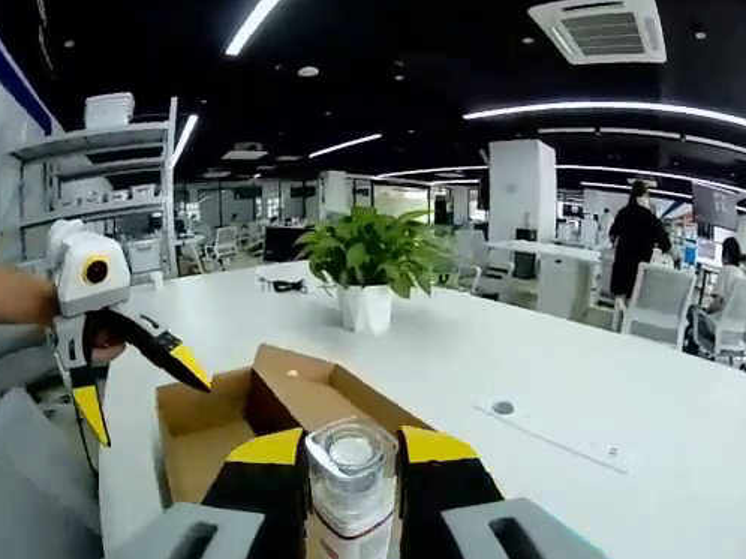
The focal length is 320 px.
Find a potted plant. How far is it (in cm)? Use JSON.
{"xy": [369, 252], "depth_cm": 75.6}
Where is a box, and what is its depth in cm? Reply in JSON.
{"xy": [292, 388], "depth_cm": 43.9}
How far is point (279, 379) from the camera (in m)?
0.454
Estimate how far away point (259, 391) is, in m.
0.423
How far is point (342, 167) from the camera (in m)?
6.168
